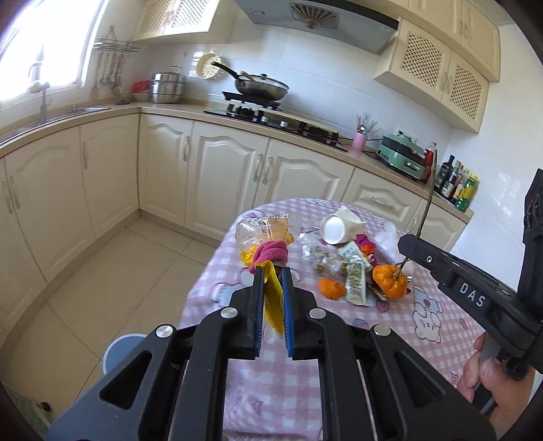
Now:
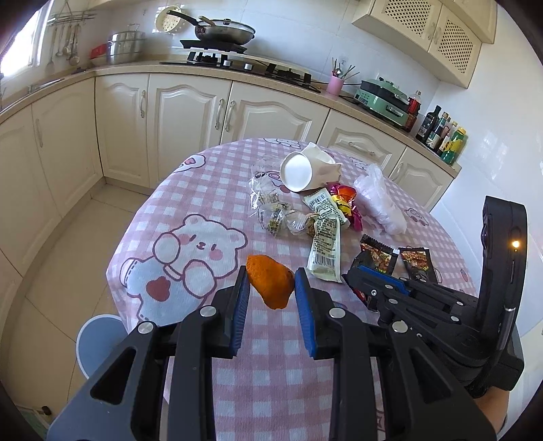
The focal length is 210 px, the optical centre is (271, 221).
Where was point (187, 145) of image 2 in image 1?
[225, 192]
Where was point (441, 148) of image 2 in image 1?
[455, 196]
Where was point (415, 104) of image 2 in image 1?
[430, 156]
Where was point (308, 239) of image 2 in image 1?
[342, 278]
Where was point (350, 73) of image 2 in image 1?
[373, 129]
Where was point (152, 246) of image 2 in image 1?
[237, 275]
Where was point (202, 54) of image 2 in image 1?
[241, 107]
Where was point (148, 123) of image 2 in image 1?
[190, 167]
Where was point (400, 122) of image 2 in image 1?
[417, 175]
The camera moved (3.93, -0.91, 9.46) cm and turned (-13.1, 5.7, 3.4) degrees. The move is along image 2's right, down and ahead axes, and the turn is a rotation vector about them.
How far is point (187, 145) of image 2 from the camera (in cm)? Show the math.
Match in image 1: (225, 192)
Lens distortion: too large to triangulate
Estimated depth ≈ 89.4 cm
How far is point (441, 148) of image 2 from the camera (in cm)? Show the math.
Match in image 1: (455, 196)
Lens distortion: too large to triangulate
Estimated depth ≈ 84.8 cm
